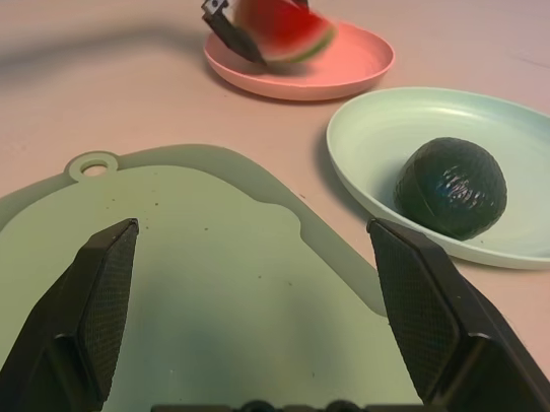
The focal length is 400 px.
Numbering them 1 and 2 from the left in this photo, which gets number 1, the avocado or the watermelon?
The watermelon.
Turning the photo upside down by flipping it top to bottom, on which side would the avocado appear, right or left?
Right.
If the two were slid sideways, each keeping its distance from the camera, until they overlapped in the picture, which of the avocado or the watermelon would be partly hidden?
The watermelon.
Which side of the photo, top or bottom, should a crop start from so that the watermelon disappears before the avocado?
Top.
